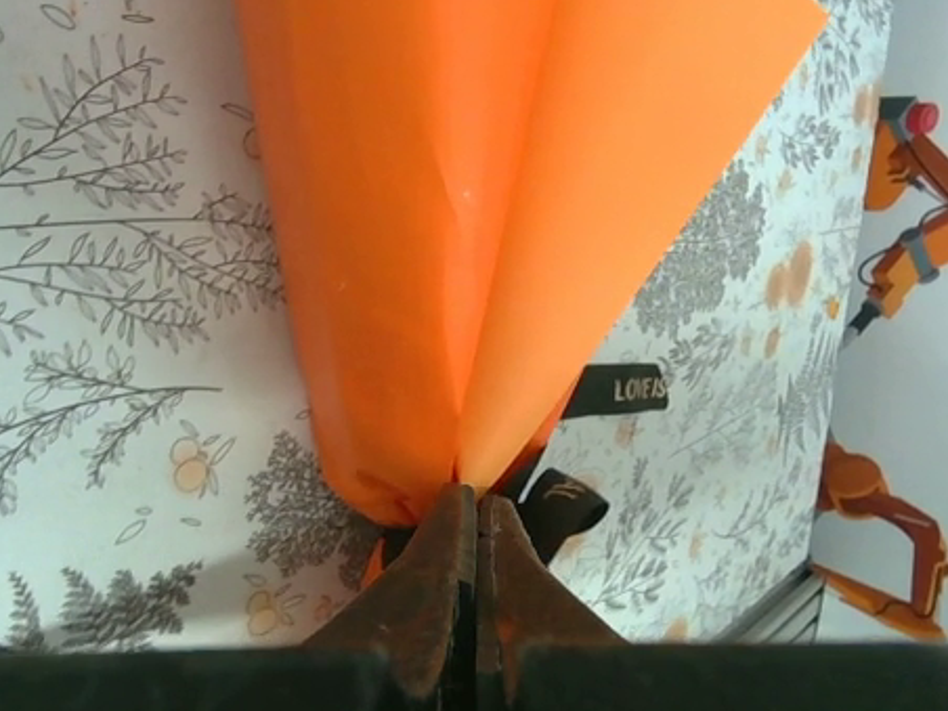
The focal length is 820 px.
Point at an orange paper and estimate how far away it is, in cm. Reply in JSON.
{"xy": [508, 89], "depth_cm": 17.5}
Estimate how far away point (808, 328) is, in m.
0.601
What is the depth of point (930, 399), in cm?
69.7
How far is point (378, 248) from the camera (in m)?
0.185
